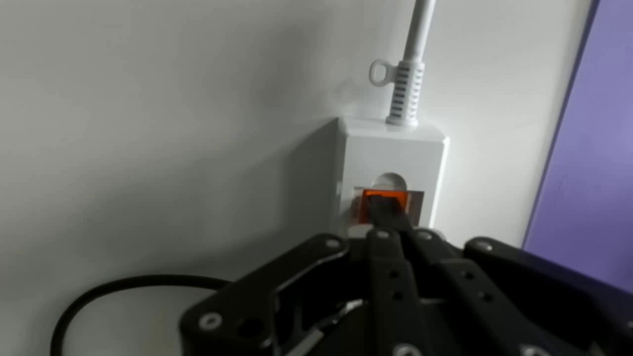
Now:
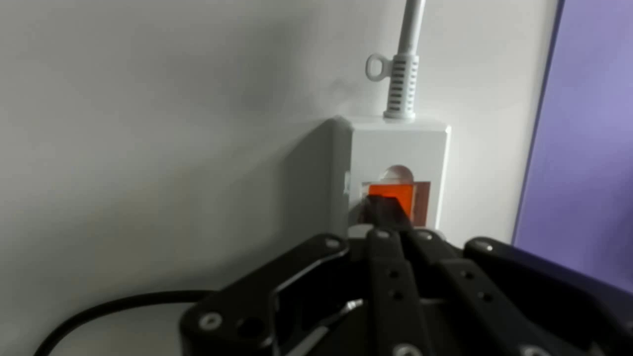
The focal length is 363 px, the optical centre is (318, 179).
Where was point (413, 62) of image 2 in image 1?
[418, 69]
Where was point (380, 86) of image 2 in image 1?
[384, 91]
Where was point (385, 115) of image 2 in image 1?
[387, 121]
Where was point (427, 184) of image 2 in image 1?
[421, 193]
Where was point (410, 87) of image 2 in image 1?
[414, 94]
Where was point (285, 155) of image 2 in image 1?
[290, 151]
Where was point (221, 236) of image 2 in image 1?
[228, 223]
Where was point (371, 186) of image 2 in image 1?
[364, 190]
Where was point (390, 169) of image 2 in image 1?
[384, 176]
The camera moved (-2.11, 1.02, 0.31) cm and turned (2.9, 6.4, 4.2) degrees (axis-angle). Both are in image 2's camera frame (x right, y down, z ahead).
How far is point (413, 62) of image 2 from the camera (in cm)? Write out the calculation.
In image 1: (418, 69)
Lens distortion: small
Without the rotation = (418, 69) rotated by (-2.9, -6.4, -4.2) degrees = (367, 86)
Disparity in x = 367 - 413 = -46 px
Pixels from centre = 367 - 318 = 49 px
Depth = (focal length · move right - pixels from centre · move ahead) / disparity = (363 · (-2.11) - 49 · 0.31) / (-46) = (-765.93 - 15.19) / (-46) = -781.12 / (-46) = 17.0 cm
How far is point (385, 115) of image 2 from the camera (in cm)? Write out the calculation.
In image 1: (387, 121)
Lens distortion: small
Without the rotation = (387, 121) rotated by (-2.9, -6.4, -4.2) degrees = (342, 137)
Disparity in x = 342 - 385 = -43 px
Pixels from centre = 342 - 318 = 24 px
Depth = (focal length · move right - pixels from centre · move ahead) / disparity = (363 · (-2.11) - 24 · 0.31) / (-43) = (-765.93 - 7.44) / (-43) = -773.37 / (-43) = 18.0 cm
